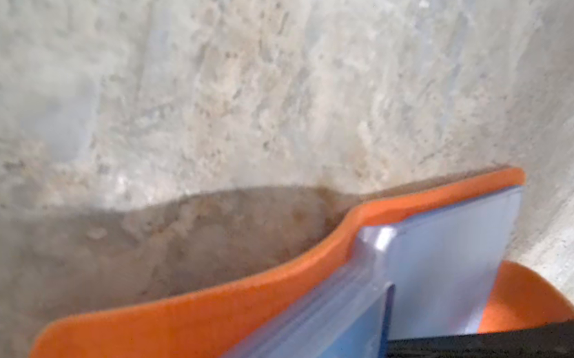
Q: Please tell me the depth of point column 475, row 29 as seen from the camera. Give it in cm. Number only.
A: 11.8
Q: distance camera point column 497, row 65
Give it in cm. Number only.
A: 12.8
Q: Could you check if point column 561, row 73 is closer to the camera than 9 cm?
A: No.
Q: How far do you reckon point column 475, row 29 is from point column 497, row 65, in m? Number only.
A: 0.015
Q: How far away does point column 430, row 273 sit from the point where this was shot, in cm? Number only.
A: 12.5
